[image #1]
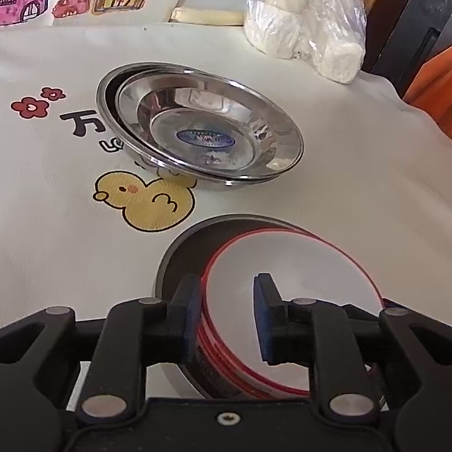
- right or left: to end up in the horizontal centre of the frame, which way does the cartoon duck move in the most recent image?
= right
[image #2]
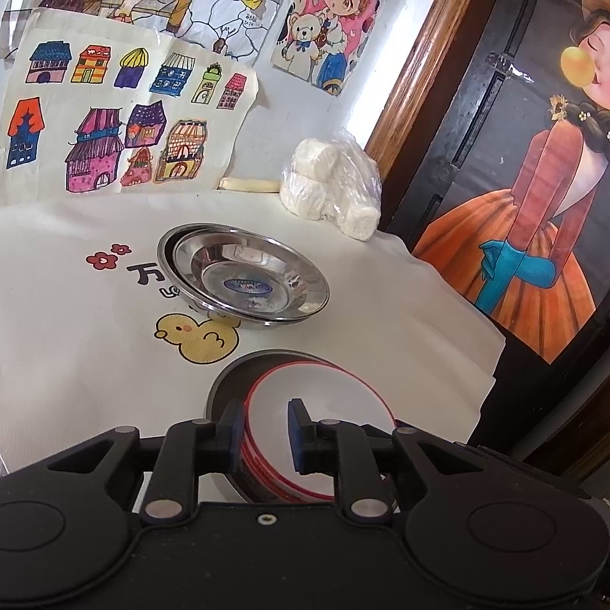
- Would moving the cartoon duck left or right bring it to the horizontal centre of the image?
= right
